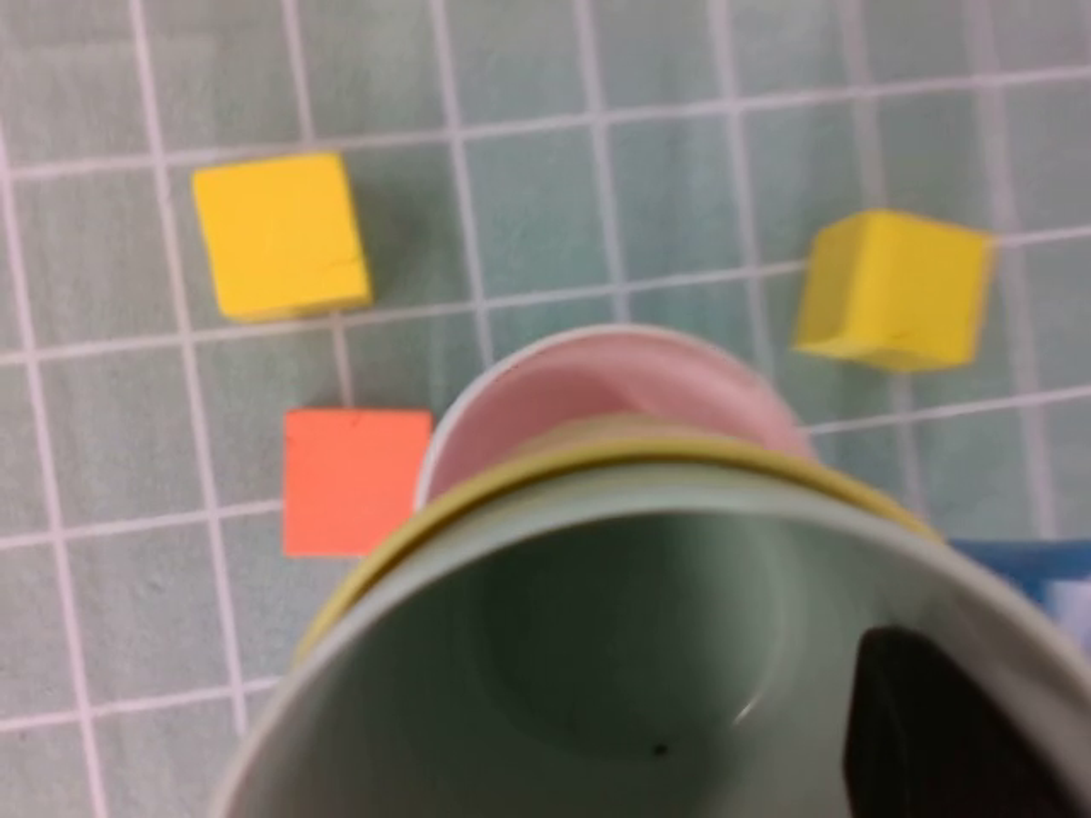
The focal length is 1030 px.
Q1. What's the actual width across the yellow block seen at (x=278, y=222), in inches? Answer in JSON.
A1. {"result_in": 1.4}

